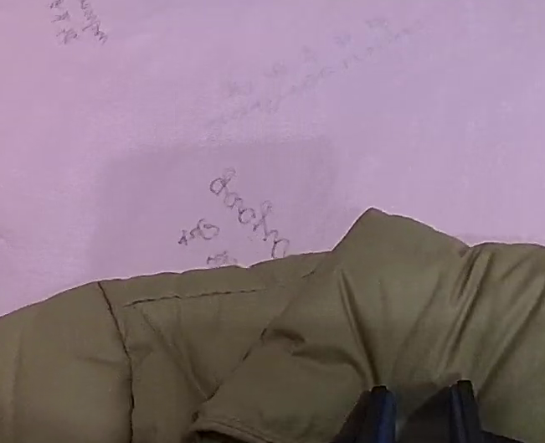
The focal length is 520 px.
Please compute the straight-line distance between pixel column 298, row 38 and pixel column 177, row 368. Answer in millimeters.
171
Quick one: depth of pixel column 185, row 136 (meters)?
0.207
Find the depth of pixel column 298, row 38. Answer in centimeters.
23.7
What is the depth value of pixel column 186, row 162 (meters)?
0.198
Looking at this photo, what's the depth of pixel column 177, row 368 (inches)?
4.8
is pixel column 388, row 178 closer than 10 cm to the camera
no
